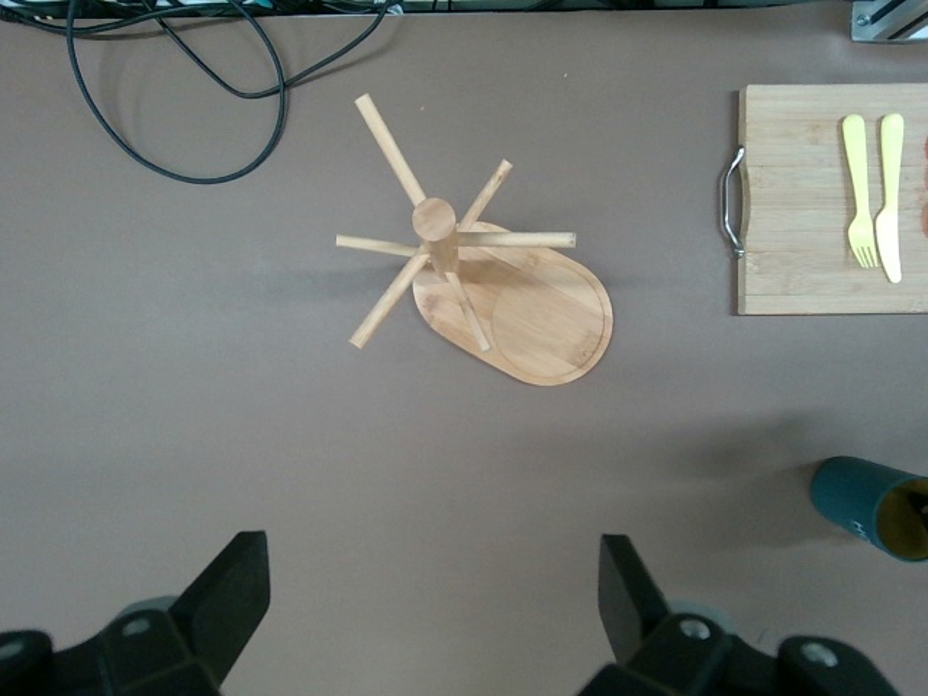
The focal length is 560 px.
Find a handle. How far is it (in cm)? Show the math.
Pixel: (851, 126)
Edge pixels: (852, 114), (861, 216)
Apparent size = √((861 - 852)² + (216 - 114)²) = 102 px
Real size ≈ 10.5 cm
Distance from the camera = focal length · real size / apparent size = 560 · 10.5 / 102 = 57.6 cm
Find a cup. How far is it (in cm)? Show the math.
Pixel: (877, 500)
Edge pixels: (864, 538), (885, 465)
Apparent size = √((885 - 864)² + (538 - 465)²) = 76 px
Real size ≈ 7.5 cm
Distance from the camera = focal length · real size / apparent size = 560 · 7.5 / 76 = 55.3 cm
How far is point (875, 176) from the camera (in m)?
0.58
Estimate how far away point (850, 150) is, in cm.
58.0
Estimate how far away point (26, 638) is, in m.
0.10
